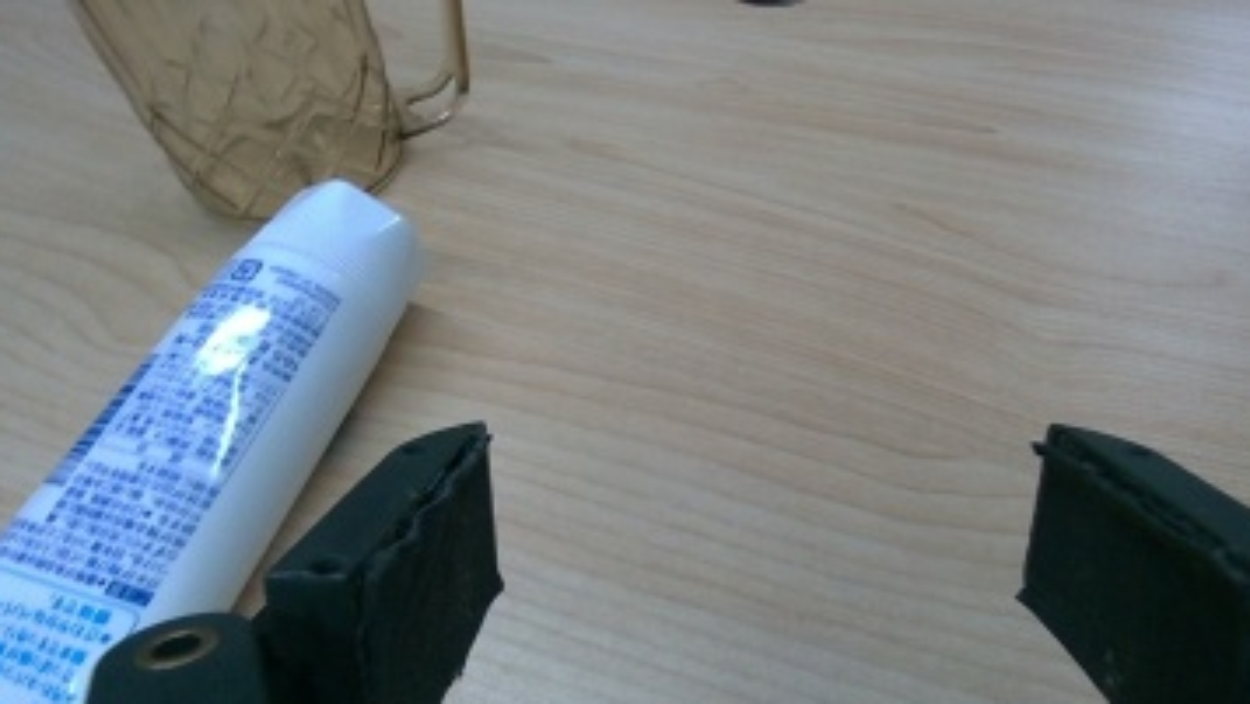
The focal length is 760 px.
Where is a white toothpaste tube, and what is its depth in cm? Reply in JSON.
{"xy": [131, 544], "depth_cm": 14.0}
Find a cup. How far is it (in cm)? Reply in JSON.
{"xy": [271, 110], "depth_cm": 22.2}
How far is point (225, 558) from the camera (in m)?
0.15
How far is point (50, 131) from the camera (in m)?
0.28
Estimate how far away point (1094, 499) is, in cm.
8.4
